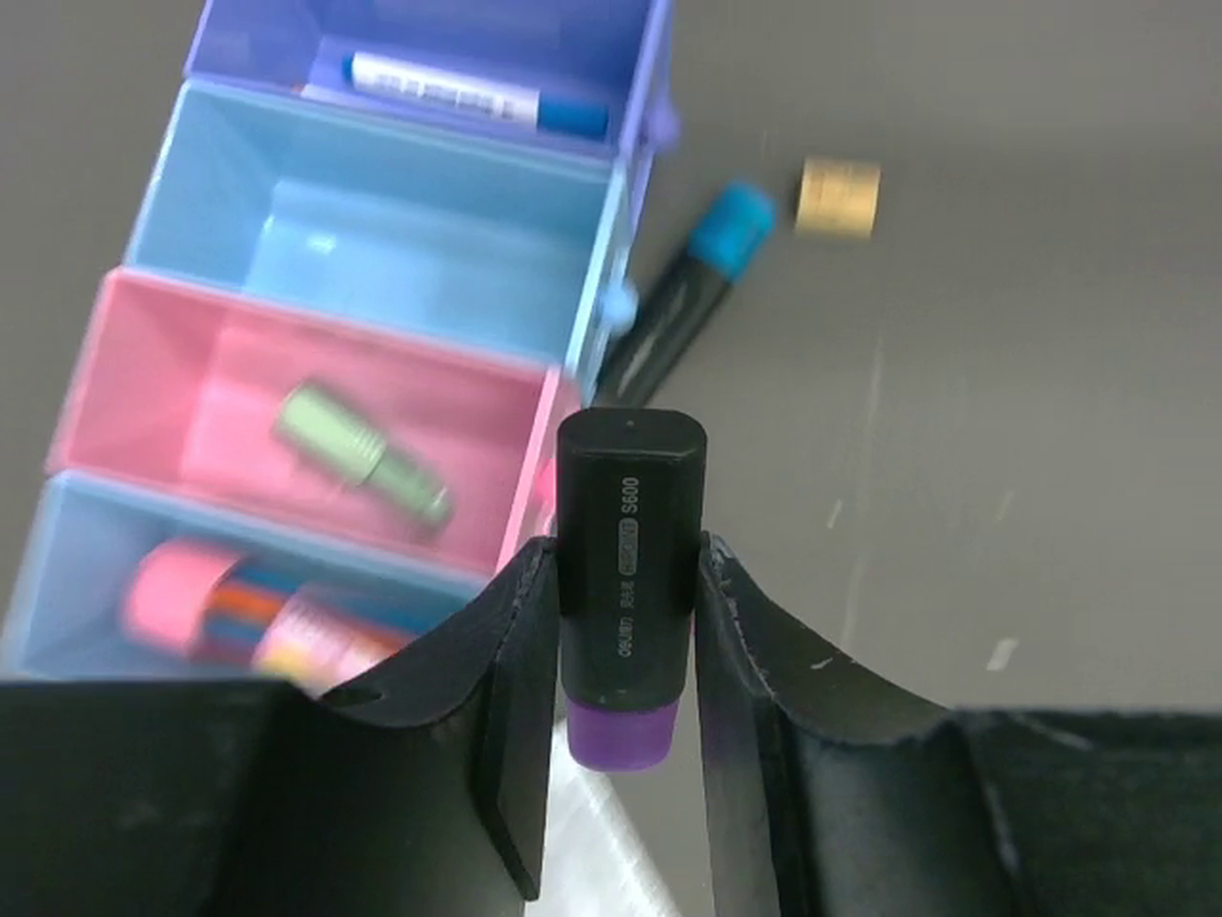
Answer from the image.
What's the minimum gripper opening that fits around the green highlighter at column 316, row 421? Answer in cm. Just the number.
2.4
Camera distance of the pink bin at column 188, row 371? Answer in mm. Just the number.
316
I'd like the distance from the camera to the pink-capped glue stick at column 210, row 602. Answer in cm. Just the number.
28.1
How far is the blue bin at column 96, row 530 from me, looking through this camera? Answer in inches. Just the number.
11.0
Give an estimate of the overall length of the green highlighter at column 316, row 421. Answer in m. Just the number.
0.084
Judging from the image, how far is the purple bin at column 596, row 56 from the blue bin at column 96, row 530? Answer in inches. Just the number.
10.8
